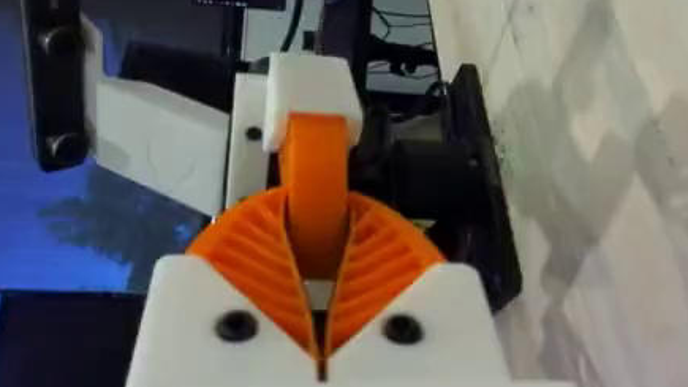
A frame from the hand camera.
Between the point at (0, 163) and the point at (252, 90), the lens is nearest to the point at (252, 90).
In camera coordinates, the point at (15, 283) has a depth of 2320 mm.
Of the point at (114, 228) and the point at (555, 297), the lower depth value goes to the point at (555, 297).
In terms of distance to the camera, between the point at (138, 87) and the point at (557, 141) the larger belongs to the point at (557, 141).
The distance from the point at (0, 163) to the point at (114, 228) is 596 mm.
